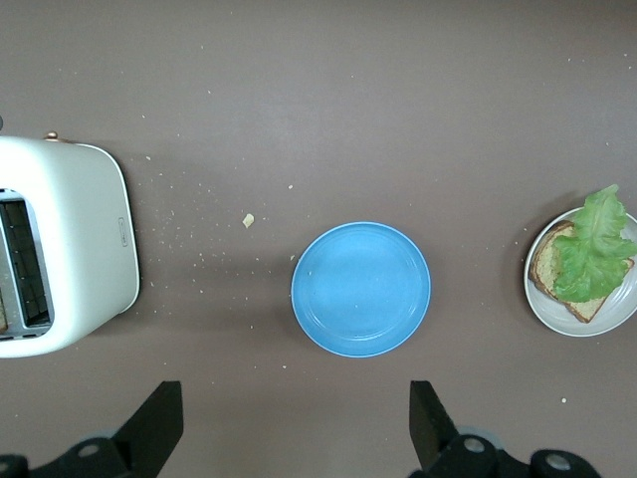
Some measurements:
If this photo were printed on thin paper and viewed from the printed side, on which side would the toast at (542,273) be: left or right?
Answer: Right
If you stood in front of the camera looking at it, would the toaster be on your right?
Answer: Yes
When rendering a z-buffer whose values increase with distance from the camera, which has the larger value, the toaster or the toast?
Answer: The toast
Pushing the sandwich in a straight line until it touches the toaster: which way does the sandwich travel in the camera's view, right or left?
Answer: Left
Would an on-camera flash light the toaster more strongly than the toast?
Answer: Yes
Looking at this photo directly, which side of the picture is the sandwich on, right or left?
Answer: Right
